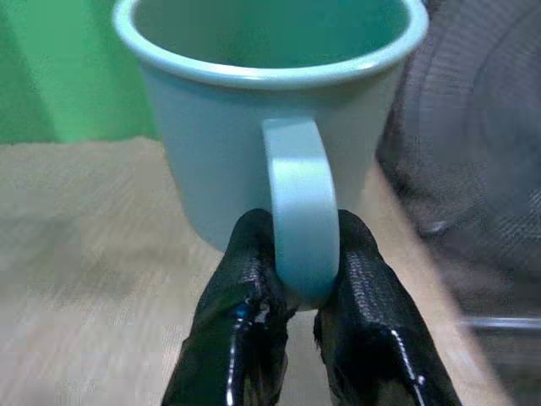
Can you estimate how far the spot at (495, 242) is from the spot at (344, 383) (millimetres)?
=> 500
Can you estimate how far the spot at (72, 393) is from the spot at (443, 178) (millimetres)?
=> 433
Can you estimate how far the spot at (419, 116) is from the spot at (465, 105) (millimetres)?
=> 50
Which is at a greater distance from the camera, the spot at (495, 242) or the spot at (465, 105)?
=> spot at (495, 242)
